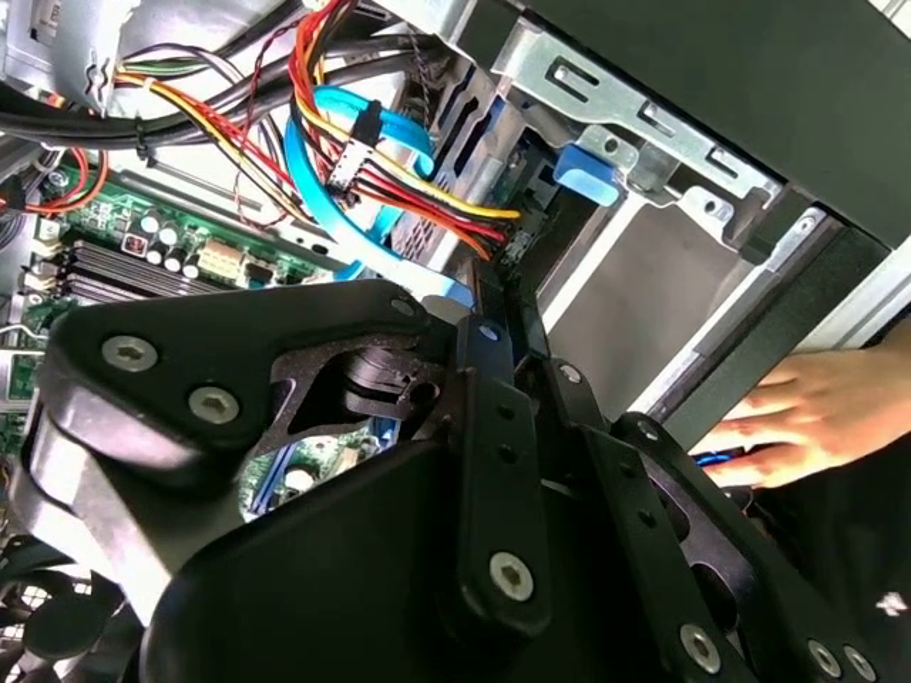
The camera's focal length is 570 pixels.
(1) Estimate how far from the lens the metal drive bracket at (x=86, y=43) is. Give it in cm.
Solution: Estimated at 19.9 centimeters.
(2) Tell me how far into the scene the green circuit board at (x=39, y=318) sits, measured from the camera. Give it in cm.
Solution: Maybe 30.4 centimeters.
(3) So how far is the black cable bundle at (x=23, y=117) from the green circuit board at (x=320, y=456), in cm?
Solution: The distance is about 26.3 centimeters.
